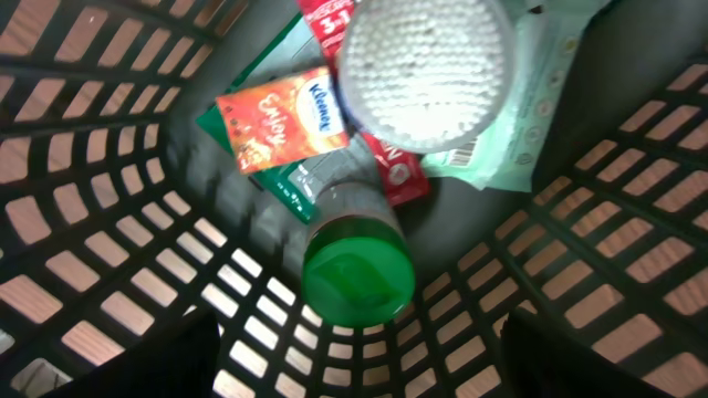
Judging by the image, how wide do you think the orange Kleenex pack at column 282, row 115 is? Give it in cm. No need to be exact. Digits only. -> 5
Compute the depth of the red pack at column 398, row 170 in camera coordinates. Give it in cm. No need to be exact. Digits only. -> 25
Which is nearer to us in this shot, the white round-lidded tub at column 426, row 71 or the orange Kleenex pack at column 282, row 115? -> white round-lidded tub
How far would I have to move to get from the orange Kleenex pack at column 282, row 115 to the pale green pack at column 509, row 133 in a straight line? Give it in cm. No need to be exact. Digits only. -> 15
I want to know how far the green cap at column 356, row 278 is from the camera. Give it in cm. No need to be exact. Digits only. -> 21
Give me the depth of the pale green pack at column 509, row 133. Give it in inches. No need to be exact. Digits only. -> 9
